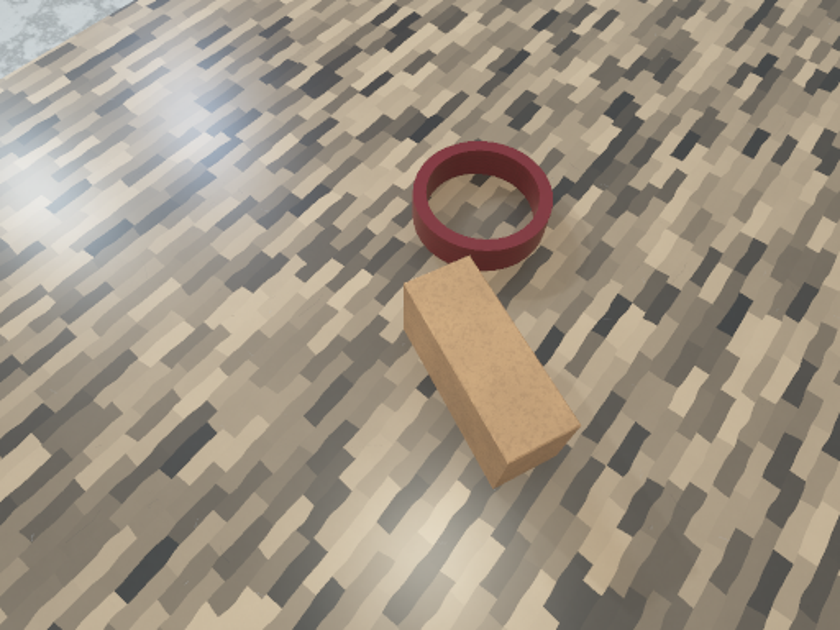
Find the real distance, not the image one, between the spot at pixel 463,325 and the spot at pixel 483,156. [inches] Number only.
6.3
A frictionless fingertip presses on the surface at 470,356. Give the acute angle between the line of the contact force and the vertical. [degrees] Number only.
0
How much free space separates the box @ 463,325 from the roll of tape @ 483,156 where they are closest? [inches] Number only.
1.1
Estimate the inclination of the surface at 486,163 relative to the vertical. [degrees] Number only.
0
